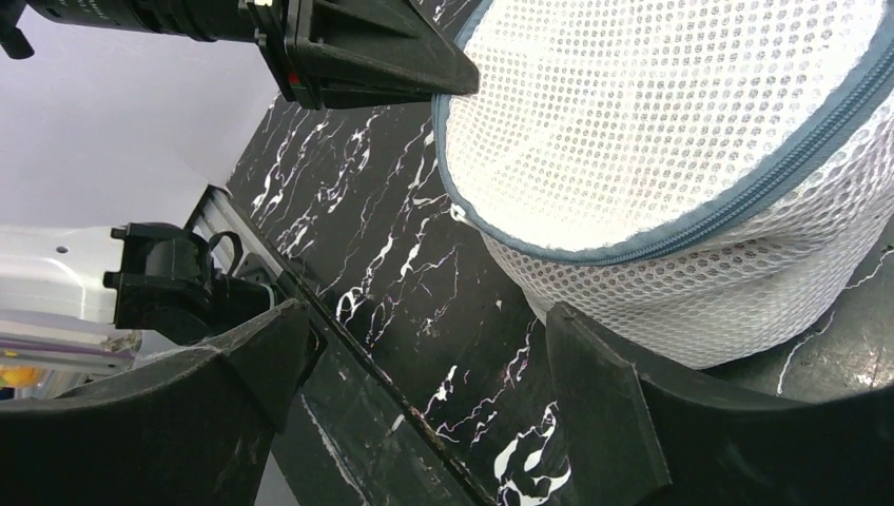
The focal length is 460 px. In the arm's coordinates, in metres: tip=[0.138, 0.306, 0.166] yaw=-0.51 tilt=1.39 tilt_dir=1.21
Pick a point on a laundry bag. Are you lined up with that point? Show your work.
Laundry bag: pixel (665, 157)
Going straight down, the gripper lands at: (598, 381)
Gap right in the image ≈ 0.077 m
Gap up in the image ≈ 0.042 m
Image right, in the arm's axes = (cos(yaw), sin(yaw)) = (cos(-0.51), sin(-0.51)) = (0.873, -0.488)
Image up, in the arm's axes = (-sin(yaw), cos(yaw)) = (0.488, 0.873)
Move = gap right × image right + gap up × image up = 0.077 × (0.873, -0.488) + 0.042 × (0.488, 0.873) = (0.088, -0.001) m
New position = tip + move = (0.138, 0.306) + (0.088, -0.001) = (0.226, 0.305) m
Length of the move = √(0.088² + (-0.001)²) = 0.088 m
Lined up (within 0.02 m)? 0.088 ≥ 0.02, so no
